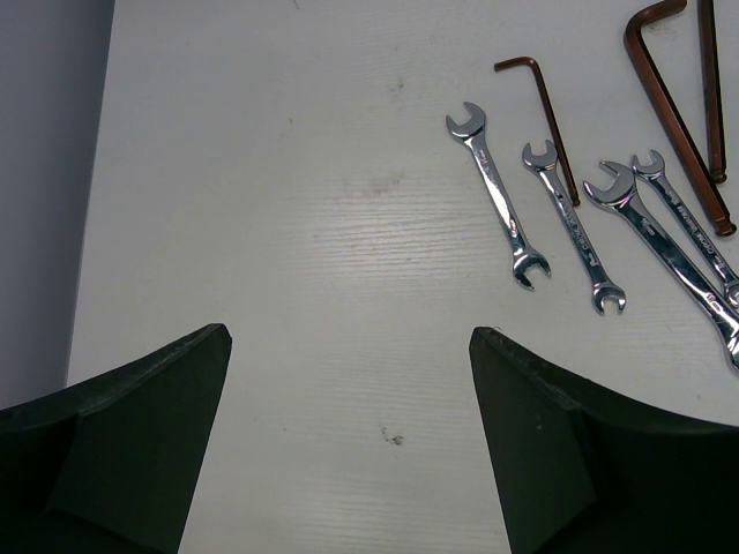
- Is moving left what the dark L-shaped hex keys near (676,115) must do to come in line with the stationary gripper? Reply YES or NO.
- YES
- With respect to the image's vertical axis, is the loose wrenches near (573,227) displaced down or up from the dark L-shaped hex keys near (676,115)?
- down
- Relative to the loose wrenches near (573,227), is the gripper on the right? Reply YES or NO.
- NO
